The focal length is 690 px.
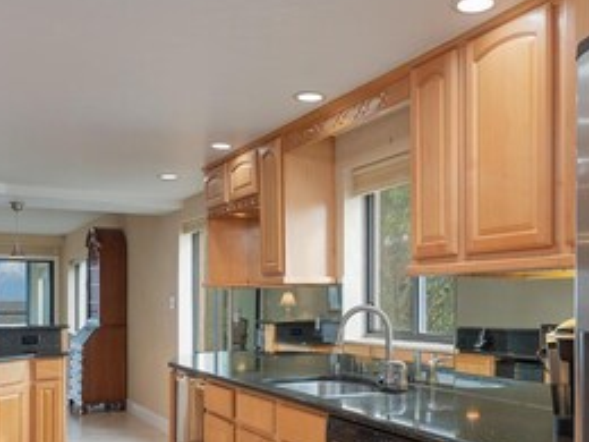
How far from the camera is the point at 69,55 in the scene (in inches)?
115

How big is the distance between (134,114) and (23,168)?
203 cm

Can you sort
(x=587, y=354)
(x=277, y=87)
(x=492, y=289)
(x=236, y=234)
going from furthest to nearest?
(x=236, y=234) > (x=277, y=87) > (x=492, y=289) > (x=587, y=354)

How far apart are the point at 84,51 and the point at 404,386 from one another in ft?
6.20

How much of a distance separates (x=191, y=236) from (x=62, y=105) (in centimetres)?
327

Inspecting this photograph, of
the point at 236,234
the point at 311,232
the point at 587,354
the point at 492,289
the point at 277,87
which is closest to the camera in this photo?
the point at 587,354

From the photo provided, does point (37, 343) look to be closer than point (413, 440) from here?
No

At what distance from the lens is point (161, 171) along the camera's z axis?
5.38 metres

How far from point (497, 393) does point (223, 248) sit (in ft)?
8.95

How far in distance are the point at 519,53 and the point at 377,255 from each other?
1.67 m

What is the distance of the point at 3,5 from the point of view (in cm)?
246

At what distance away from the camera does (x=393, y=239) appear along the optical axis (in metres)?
3.65

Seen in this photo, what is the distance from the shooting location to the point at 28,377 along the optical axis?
5.29 m

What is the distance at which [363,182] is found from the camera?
3800mm

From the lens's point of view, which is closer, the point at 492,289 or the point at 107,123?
the point at 492,289

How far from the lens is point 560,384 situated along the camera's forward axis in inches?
69.4

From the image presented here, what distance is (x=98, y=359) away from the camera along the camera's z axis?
8348mm

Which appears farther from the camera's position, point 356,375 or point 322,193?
point 322,193

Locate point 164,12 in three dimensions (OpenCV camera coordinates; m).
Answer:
(-0.43, -0.69, 2.48)

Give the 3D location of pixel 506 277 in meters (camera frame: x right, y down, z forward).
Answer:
(0.81, 0.22, 2.58)

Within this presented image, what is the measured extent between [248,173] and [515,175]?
94.7 inches

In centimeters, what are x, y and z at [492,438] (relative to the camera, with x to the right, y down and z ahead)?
(56, 61, 183)

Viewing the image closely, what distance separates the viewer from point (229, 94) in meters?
3.40
